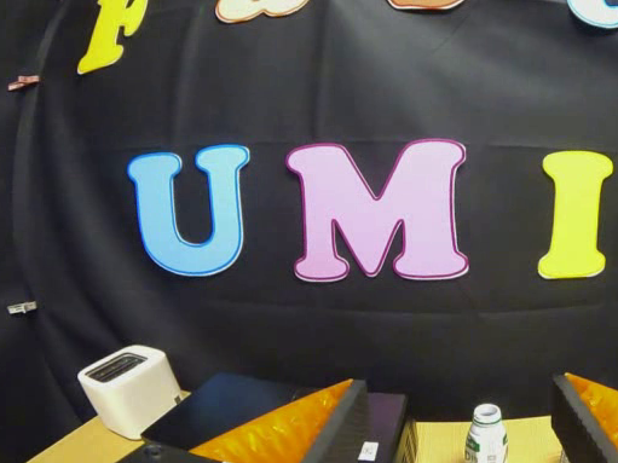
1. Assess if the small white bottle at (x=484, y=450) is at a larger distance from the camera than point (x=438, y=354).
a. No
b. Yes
a
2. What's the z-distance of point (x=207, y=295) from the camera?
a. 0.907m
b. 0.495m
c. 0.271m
a
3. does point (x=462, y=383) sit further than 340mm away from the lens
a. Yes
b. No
a
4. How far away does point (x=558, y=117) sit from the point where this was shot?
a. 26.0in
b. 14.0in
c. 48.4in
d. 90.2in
a
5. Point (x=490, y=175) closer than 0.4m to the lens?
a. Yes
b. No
b
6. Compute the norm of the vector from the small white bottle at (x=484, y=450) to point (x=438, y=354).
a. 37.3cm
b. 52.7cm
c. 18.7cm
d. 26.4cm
a
